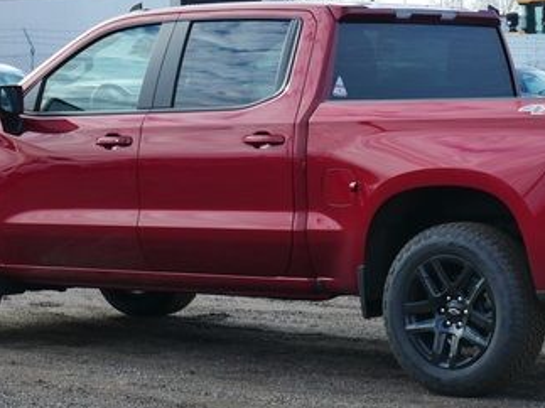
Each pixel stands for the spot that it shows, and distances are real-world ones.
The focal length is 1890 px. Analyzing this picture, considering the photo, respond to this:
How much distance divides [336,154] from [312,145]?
0.15 m

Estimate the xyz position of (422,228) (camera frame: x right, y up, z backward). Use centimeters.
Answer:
(75, -12, -940)

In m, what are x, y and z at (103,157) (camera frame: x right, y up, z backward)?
(-0.90, 0.25, -10.06)

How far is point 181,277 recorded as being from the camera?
9896mm

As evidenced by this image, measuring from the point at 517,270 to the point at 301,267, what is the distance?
1241 millimetres

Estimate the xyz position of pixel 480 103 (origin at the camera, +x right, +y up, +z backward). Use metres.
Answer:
(0.97, 0.47, -8.77)

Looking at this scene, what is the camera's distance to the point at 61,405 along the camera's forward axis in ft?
28.9

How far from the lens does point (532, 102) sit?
28.1ft

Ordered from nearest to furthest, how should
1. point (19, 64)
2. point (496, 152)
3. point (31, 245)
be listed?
point (496, 152) < point (31, 245) < point (19, 64)

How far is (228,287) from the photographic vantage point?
9.72 meters

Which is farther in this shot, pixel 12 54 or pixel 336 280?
pixel 12 54

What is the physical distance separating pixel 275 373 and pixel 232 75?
1562 mm

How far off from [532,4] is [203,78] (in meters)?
42.2

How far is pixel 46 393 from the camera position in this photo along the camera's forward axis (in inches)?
360

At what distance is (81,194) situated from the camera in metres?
10.2

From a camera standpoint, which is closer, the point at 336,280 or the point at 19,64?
the point at 336,280

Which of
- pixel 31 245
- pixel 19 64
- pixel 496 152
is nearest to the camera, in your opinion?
pixel 496 152

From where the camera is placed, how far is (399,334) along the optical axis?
29.7 feet

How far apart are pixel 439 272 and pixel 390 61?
1.38 meters

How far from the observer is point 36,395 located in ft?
29.8

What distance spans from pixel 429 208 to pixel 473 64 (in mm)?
1282

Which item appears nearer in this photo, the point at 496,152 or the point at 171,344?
the point at 496,152

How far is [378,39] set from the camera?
32.1 ft
